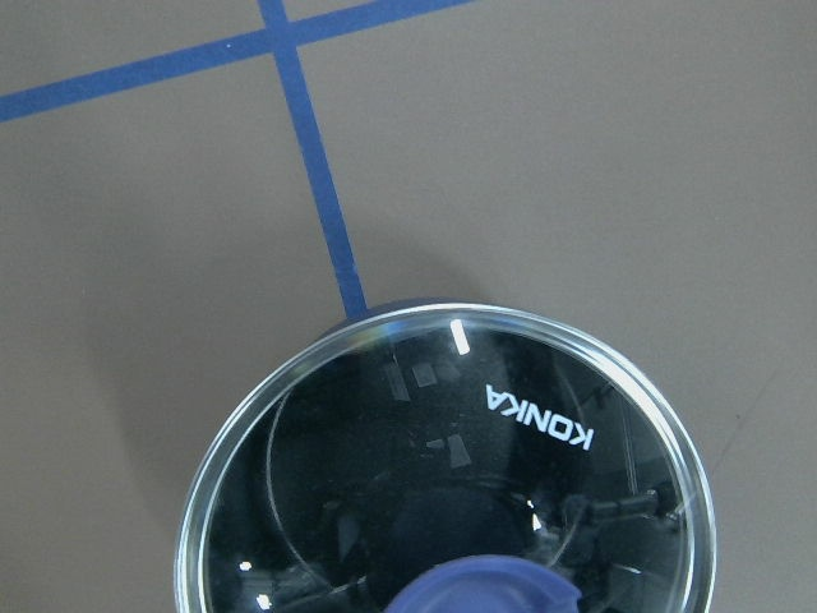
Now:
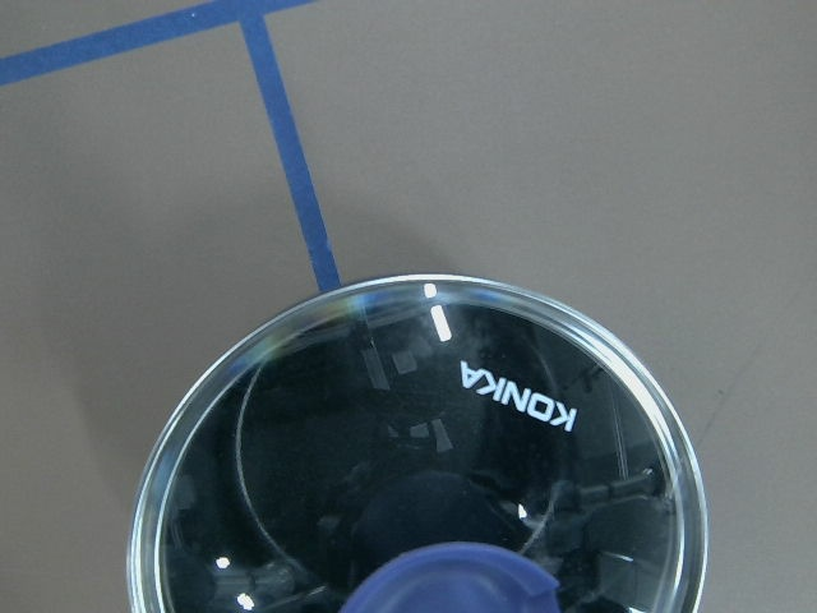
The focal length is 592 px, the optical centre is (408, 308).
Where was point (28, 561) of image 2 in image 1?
[60, 571]
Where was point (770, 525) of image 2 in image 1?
[784, 547]
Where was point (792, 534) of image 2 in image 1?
[806, 556]
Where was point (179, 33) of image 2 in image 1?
[214, 63]
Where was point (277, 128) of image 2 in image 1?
[308, 155]
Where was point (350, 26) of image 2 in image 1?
[380, 57]
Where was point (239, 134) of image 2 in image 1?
[271, 161]
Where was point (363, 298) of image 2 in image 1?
[393, 325]
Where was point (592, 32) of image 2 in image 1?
[616, 64]
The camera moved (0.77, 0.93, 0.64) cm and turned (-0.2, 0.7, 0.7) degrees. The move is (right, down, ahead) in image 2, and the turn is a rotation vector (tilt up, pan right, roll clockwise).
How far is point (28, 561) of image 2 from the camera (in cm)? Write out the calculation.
Match in image 1: (60, 571)
Lens distortion: small
Without the rotation = (60, 571) rotated by (0.2, -0.7, -0.7) degrees = (54, 575)
Disparity in x = 54 − 28 = 26 px
Pixels from centre = 54 − 408 = -354 px
Depth = (focal length × move right − pixels from centre × move ahead) / disparity = (592 × 0.77 − (-354) × 0.64) / 26 = (455.84 − (-226.56)) / 26 = 682.4 / 26 = 26.2 cm
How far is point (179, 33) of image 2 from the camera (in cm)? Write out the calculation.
Match in image 1: (214, 63)
Lens distortion: small
Without the rotation = (214, 63) rotated by (0.2, -0.7, -0.7) degrees = (203, 62)
Disparity in y = 62 − 33 = 29 px
Pixels from centre = 62 − 308 = -246 px
Depth = (focal length × move down − pixels from centre × move ahead) / disparity = (592 × 0.93 − (-246) × 0.64) / 29 = (550.56 − (-157.44)) / 29 = 708 / 29 = 24.4 cm
